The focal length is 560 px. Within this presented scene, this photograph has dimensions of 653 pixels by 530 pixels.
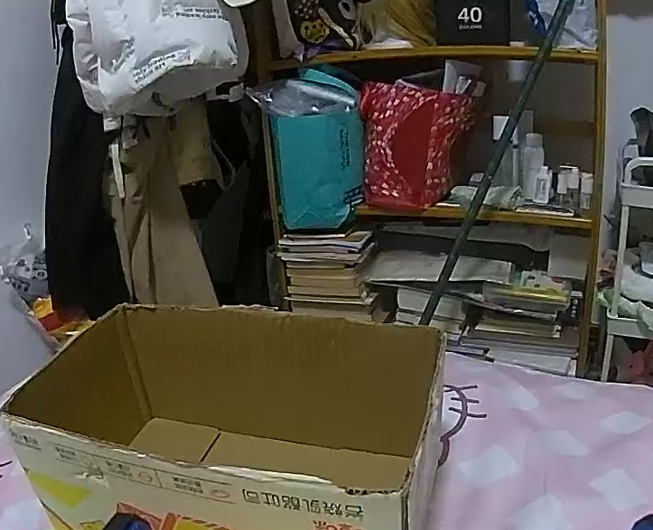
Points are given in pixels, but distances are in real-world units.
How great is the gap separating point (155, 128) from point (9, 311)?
1.902 feet

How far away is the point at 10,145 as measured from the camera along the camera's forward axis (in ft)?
3.92

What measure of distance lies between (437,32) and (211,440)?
901 mm

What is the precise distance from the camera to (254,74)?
113.6cm

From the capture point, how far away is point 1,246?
3.932 ft

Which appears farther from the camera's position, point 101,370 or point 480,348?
point 480,348

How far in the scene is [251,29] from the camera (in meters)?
1.09

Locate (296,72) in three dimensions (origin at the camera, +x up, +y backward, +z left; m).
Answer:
(0.408, -1.133, 0.069)

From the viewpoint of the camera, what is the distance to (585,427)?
15.75 inches

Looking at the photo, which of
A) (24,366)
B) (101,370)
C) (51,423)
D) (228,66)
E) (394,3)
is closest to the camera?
(51,423)

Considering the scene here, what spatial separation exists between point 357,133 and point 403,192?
6.00 inches

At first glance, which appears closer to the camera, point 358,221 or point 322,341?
point 322,341

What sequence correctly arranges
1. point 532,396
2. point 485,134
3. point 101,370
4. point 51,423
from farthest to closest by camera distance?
point 485,134 > point 532,396 > point 101,370 > point 51,423

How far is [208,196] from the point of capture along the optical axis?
1297 mm

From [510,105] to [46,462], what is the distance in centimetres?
112.6

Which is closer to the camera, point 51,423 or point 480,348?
point 51,423

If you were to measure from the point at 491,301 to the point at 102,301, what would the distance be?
85.5cm

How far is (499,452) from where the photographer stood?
38.0 centimetres

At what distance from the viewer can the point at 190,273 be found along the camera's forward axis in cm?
125.3

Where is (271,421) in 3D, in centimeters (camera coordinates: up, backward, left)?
(-11.5, -40.3, 4.2)

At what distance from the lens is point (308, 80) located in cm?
109.7

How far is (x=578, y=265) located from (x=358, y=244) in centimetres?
46.2

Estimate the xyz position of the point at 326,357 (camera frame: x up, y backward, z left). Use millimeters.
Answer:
(-61, -367, 0)
